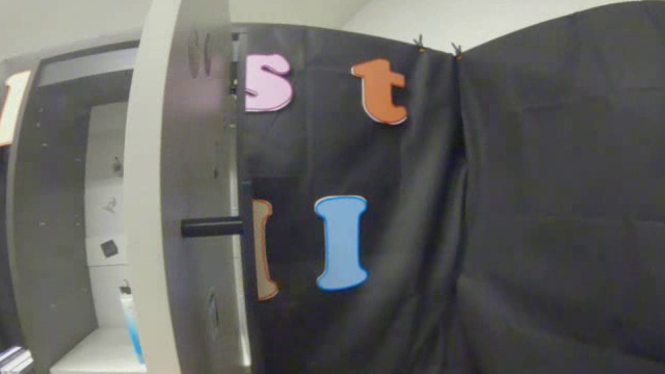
Q: Is the cabinet near 58,223 less than 120 cm away from where the picture was taken? Answer yes or no.
A: Yes
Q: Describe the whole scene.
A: A grey cabinet stands on the left with its door swung open, showing a pale interior with a bottle of blue liquid near the bottom. Behind and to the right, black cloth hangs as a backdrop, held by clips at the top. Colourful cut-out letters in pink, orange, brown and blue are fixed to the cloth.
Q: camera to the spot at pixel 459,221 distance pls
A: 116.5 cm
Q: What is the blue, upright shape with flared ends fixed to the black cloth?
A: A cut-out letter
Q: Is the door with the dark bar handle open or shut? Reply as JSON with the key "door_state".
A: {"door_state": "open"}
